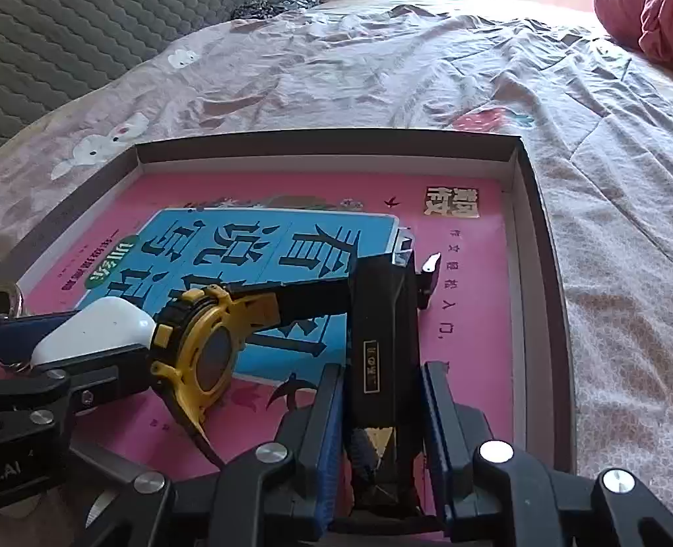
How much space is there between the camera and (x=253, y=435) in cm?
13.1

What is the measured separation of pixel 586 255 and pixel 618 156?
0.508 ft

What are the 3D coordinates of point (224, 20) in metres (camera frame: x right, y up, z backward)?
(-0.411, 0.855, -1.155)

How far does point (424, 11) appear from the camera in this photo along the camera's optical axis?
0.76 meters

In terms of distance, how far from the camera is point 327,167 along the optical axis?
0.872ft

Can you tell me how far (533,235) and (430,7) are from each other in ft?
3.06

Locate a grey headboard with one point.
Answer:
[27,7]

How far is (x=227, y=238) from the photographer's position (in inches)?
8.84

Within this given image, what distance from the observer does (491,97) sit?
0.36 metres

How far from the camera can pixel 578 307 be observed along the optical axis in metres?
0.15

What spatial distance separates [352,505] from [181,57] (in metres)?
0.81

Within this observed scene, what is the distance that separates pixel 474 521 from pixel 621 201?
23.9cm

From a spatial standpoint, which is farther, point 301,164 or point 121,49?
point 121,49

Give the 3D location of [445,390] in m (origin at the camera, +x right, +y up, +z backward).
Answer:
(0.028, -0.031, -0.099)

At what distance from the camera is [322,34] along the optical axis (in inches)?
25.31

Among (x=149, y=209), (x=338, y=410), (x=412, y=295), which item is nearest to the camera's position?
(x=338, y=410)

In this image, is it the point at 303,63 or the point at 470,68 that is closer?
the point at 470,68

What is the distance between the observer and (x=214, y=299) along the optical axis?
0.13 m
